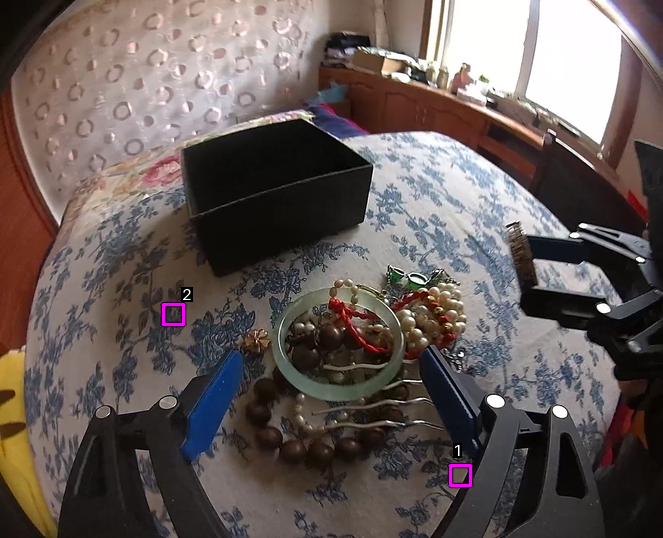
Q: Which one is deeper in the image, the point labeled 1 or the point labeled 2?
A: the point labeled 2
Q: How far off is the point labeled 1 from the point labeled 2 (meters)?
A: approx. 0.210 meters
